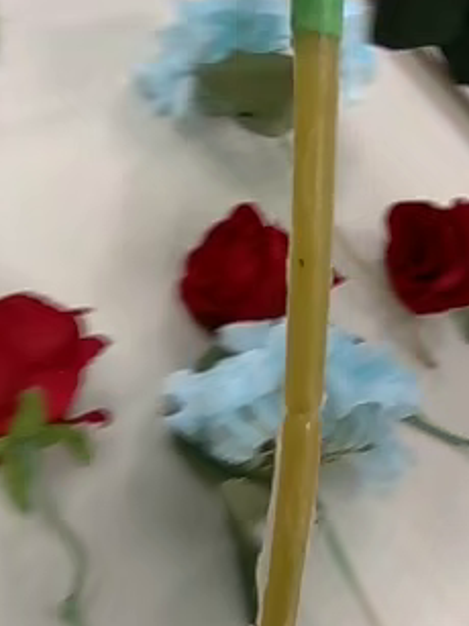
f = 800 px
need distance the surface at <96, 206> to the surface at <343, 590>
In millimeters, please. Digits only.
275
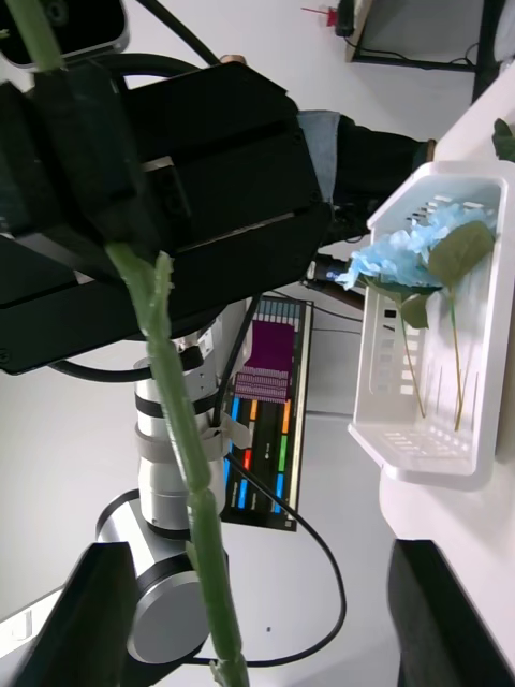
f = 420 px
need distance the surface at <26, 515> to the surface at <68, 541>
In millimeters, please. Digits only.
279
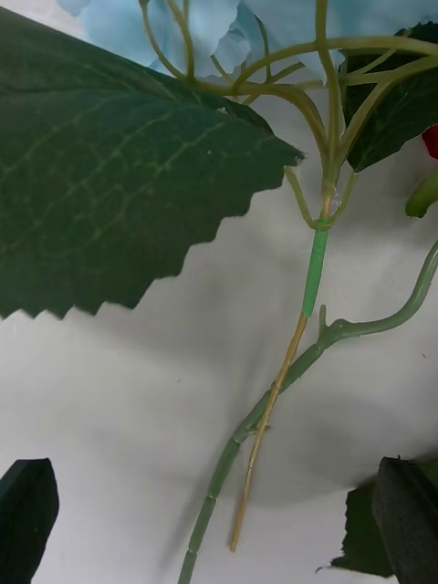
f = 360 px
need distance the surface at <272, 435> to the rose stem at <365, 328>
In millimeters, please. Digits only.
66
